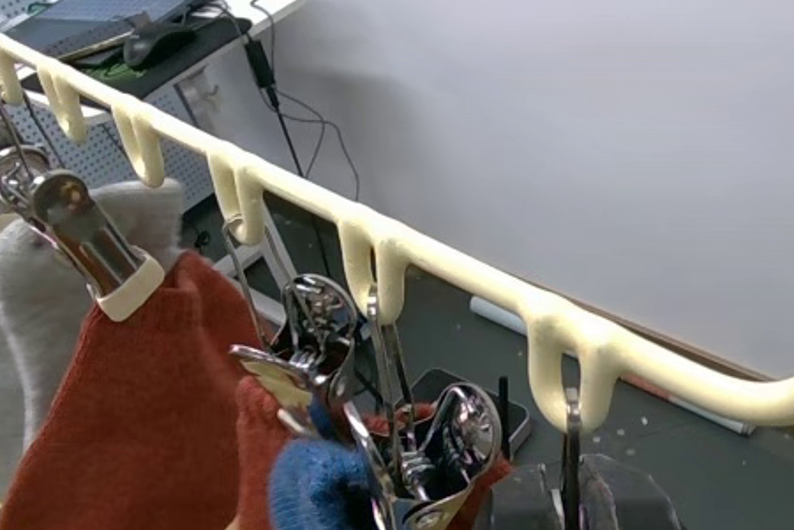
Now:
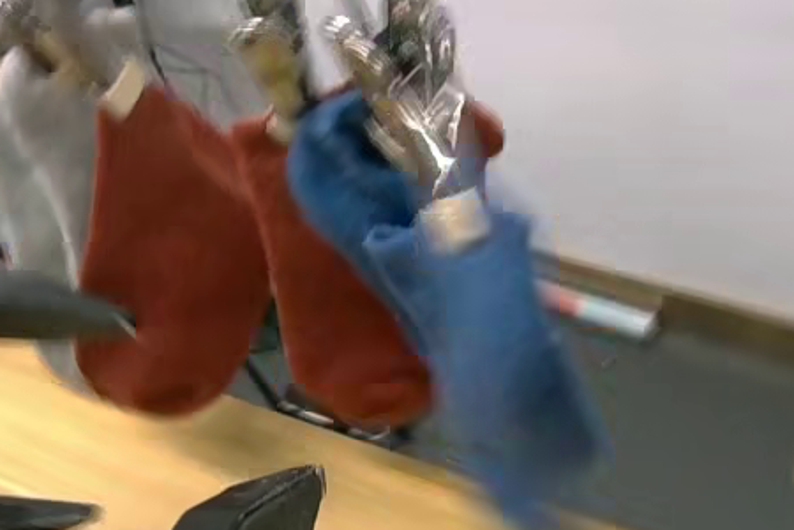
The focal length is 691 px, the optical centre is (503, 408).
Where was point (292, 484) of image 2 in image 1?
on the gripper
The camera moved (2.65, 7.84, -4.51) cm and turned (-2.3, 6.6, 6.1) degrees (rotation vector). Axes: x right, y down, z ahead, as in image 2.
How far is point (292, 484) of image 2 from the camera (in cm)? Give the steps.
Same point in image 1: it moves with the camera, so can't triangulate
Estimated depth: about 9.3 cm
